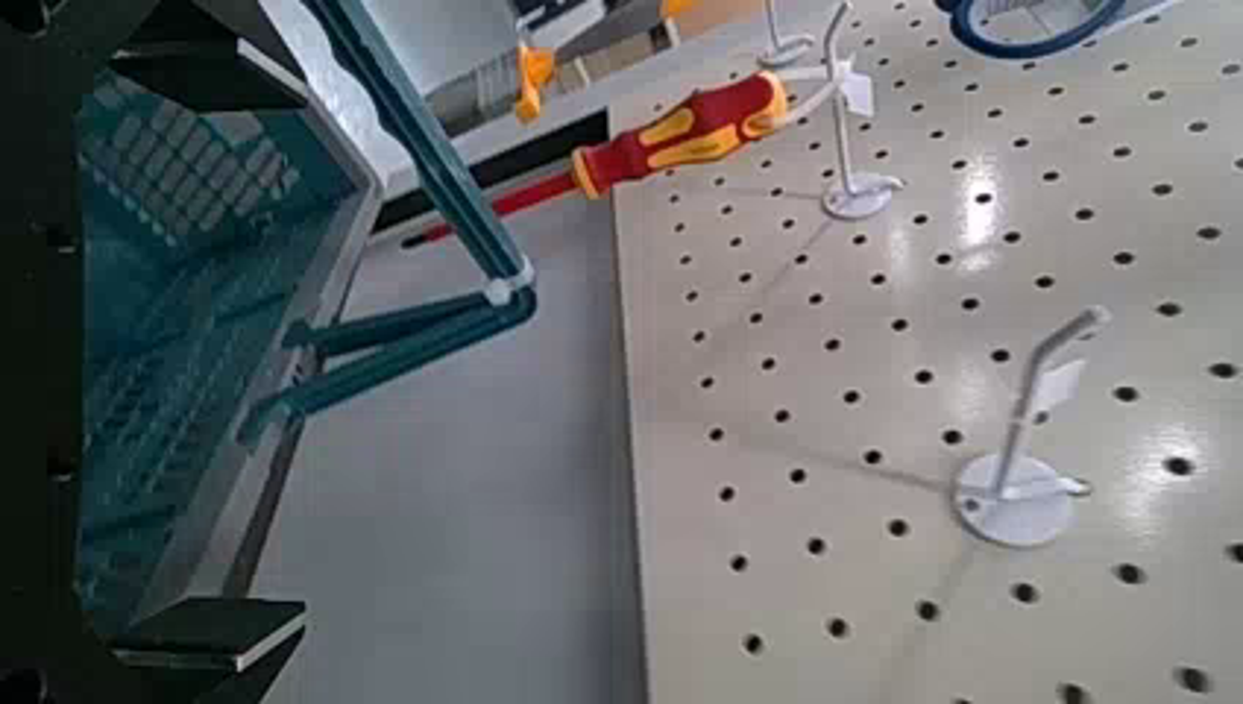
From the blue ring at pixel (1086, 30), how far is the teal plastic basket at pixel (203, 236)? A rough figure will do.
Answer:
44 cm
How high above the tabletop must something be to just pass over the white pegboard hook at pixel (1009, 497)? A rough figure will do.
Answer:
11 cm
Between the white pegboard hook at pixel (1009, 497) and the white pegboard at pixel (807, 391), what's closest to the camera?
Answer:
the white pegboard hook
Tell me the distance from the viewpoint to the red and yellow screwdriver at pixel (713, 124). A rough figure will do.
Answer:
27 cm
